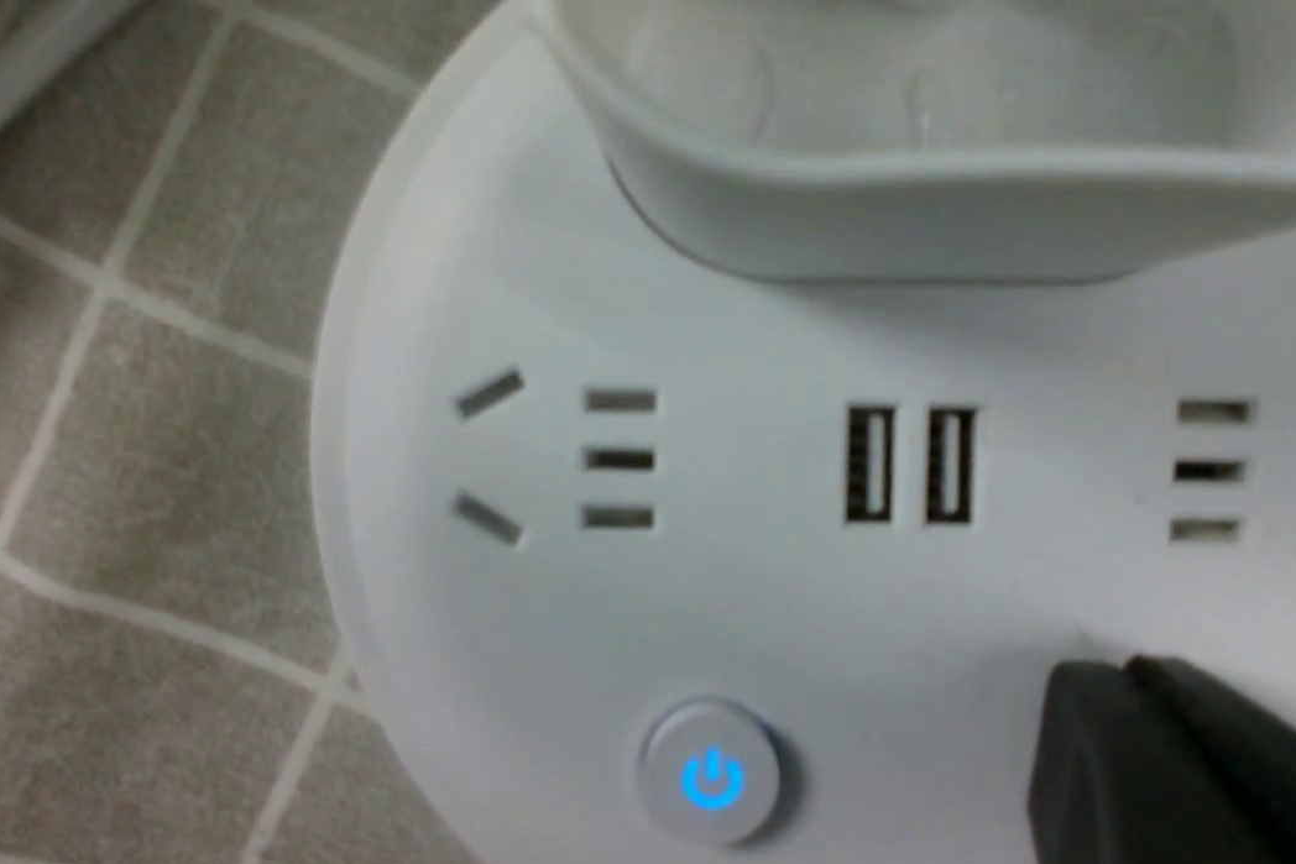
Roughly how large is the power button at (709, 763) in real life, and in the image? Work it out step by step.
True size ≈ 1.6 cm
Endpoints: (709, 700), (709, 844)
Apparent size = 844 - 700 = 144 px
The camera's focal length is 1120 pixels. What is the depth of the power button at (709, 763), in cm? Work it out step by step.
Distance = focal length · true size / apparent size = 1120 · 1.6 / 144 = 12.4 cm
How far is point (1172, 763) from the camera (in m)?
0.098
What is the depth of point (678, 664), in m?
0.123
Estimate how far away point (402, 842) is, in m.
0.156
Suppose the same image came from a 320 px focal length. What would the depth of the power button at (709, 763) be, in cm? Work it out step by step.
Distance = focal length · true size / apparent size = 320 · 1.6 / 144 = 3.6 cm
